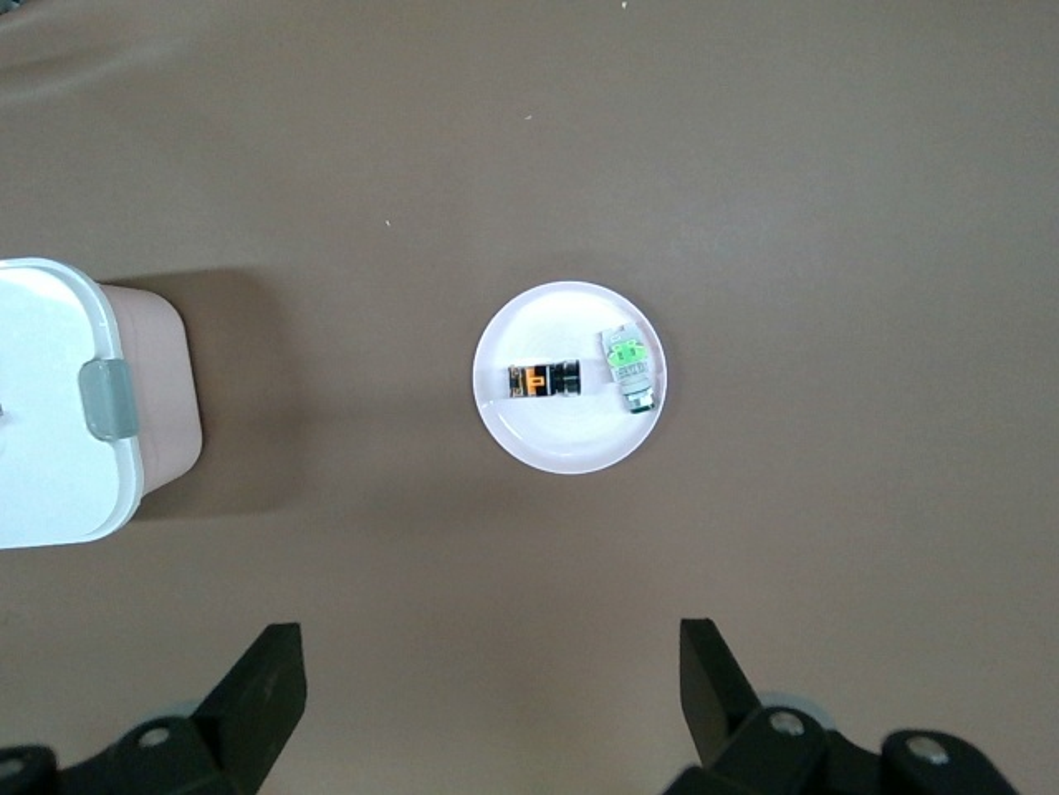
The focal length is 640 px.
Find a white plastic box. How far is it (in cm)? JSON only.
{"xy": [101, 426], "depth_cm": 50.7}
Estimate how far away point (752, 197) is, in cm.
58.0
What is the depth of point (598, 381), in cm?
61.3
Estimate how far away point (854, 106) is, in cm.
56.1
